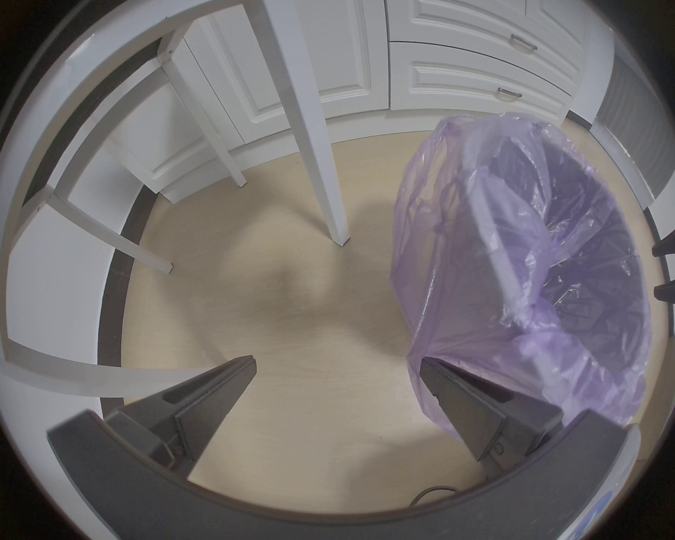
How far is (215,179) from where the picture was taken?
502mm

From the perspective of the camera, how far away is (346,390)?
0.251 metres

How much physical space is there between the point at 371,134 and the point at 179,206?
69.6 centimetres

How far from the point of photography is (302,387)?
0.262m

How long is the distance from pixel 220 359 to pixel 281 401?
14.8 cm

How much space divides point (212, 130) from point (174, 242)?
353mm

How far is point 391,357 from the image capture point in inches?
10.18

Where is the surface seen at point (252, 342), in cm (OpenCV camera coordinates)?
(-15.3, 13.0, 30.1)

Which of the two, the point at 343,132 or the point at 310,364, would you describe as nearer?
the point at 310,364

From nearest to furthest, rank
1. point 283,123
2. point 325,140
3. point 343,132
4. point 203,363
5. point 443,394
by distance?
point 443,394 → point 325,140 → point 203,363 → point 283,123 → point 343,132

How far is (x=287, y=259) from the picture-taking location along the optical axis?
0.350 meters

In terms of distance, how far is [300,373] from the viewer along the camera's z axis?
271 mm

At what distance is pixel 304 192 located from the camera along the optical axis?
412 mm

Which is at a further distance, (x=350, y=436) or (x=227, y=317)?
(x=227, y=317)

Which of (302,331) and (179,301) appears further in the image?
(179,301)

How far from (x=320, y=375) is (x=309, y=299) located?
0.423 feet

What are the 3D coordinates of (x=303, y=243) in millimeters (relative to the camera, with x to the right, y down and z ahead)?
(-67, -55, 357)

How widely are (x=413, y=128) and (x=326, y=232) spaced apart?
443 millimetres

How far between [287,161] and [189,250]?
0.377 metres

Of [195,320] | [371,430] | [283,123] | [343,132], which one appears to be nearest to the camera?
[371,430]

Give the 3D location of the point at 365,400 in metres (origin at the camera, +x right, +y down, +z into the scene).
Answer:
(0.043, 0.198, 0.240)

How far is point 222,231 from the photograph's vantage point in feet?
1.363

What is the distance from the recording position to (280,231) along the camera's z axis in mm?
379
